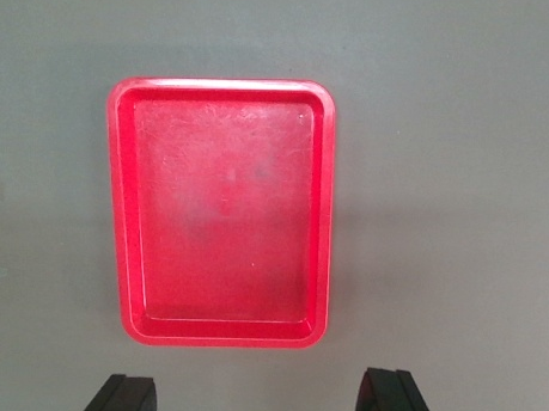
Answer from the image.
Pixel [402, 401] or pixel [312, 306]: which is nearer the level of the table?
pixel [312, 306]
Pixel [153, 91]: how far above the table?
22 millimetres
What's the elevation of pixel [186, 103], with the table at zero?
0 millimetres
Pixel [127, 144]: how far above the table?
16 millimetres
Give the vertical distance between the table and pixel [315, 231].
18 millimetres
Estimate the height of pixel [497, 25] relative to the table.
0 millimetres
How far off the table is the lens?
579 millimetres
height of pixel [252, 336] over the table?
23 millimetres
